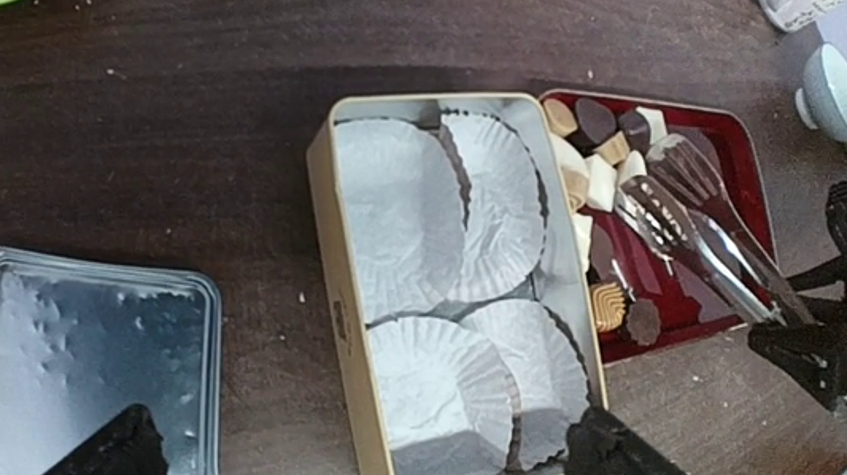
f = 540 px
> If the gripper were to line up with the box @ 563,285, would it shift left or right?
right
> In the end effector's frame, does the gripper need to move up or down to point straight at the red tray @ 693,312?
down
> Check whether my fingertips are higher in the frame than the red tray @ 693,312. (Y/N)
N
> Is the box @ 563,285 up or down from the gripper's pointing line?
down
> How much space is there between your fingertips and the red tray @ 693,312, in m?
0.326 metres
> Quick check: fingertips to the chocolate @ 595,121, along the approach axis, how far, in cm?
23.5 centimetres
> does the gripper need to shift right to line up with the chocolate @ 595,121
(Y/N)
Y
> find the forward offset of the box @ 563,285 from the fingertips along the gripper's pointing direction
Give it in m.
0.149 metres
